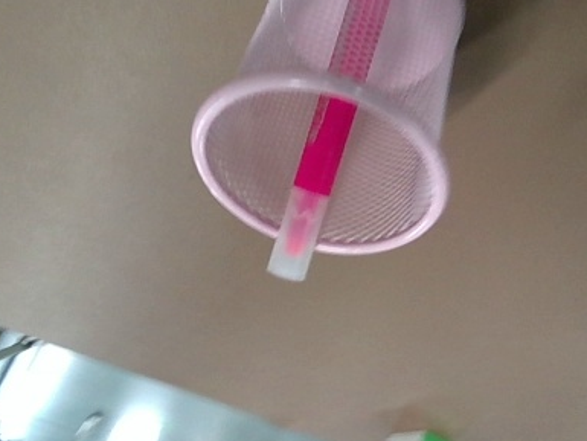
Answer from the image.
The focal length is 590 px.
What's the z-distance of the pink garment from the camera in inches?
I can't spot any pink garment.

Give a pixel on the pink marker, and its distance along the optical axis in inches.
(331, 148), 8.8 inches

